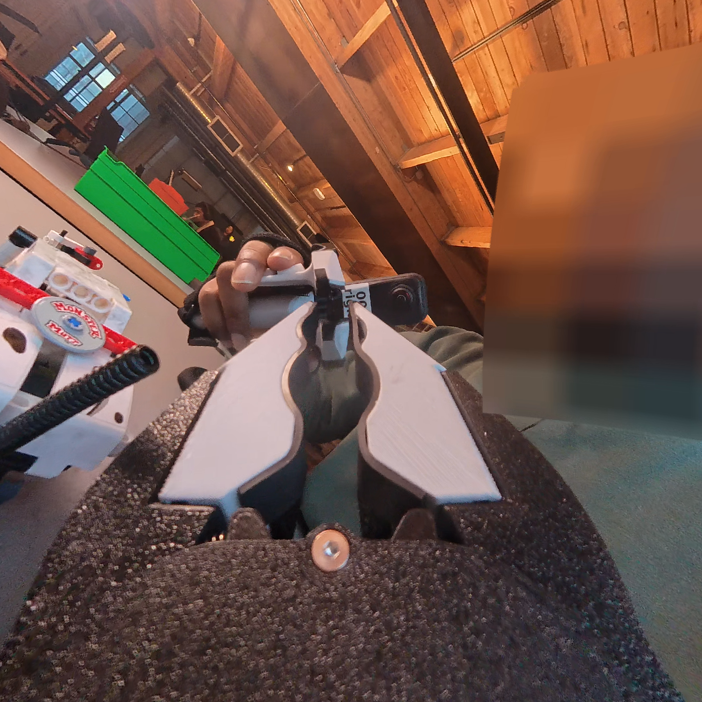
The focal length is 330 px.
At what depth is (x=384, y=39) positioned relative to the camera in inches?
121.97

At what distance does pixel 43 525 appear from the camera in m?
0.14

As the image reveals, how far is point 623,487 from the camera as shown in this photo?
0.25 m

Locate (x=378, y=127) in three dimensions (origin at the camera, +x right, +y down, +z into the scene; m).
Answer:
(0.311, -2.670, 3.866)

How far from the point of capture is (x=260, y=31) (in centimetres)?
334.7

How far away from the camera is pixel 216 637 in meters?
0.04

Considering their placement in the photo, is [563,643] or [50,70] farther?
[50,70]

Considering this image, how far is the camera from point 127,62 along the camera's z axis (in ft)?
15.51

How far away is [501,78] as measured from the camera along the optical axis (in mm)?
2661

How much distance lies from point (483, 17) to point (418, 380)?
3.50 meters

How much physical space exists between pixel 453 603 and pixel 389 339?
7.3 cm

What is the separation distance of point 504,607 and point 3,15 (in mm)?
5544

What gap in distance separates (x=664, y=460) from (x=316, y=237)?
180.23 inches

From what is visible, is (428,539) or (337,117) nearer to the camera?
(428,539)

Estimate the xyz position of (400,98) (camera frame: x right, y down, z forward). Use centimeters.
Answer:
(52.9, -277.5, 356.3)

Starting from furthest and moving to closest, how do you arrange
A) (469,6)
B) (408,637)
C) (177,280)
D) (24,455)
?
(469,6) > (177,280) > (24,455) > (408,637)

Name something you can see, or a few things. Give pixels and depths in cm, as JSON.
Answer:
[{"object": "white toy truck model", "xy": [10, 366], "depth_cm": 9.1}, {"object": "green bin", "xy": [138, 212], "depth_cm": 65.8}, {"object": "black ribbed hose", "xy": [74, 396], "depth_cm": 7.4}]

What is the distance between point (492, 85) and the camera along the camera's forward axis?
276.2cm
